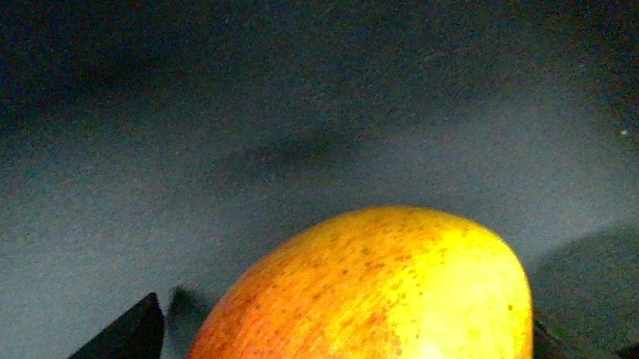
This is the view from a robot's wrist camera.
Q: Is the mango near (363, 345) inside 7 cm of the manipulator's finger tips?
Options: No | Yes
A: Yes
